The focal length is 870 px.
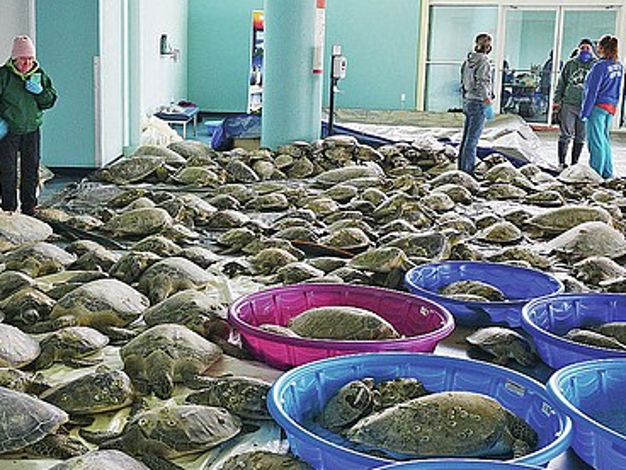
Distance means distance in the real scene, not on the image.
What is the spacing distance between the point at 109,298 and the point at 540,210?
450 centimetres

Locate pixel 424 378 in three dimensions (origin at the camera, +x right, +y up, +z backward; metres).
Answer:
(0.43, -0.57, -3.50)

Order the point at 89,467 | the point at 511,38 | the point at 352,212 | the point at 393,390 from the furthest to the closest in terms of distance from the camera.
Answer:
the point at 511,38 > the point at 352,212 > the point at 393,390 > the point at 89,467

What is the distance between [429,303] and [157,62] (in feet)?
33.3

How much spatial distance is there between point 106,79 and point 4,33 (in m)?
1.22

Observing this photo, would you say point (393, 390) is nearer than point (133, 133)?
Yes

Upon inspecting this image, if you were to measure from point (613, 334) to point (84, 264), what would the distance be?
10.3 feet

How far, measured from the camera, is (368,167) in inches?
373

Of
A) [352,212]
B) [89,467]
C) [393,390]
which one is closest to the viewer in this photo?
[89,467]

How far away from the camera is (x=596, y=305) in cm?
459

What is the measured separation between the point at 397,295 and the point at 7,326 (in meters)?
1.96

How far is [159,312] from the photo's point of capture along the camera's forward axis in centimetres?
441

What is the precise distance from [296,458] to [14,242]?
3680mm

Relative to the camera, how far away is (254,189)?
28.7ft

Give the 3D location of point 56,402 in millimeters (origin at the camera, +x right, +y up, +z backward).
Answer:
(-995, -651, -3310)

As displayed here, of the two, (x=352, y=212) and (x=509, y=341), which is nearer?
(x=509, y=341)

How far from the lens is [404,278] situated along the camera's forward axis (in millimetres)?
5328

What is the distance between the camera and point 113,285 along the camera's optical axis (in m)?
4.69

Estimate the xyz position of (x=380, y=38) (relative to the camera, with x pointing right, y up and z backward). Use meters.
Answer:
(1.27, 3.80, -17.14)

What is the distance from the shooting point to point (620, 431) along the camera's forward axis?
3448mm

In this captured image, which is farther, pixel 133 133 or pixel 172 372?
pixel 133 133

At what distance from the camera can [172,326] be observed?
3961 mm

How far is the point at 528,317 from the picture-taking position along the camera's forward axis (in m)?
4.32
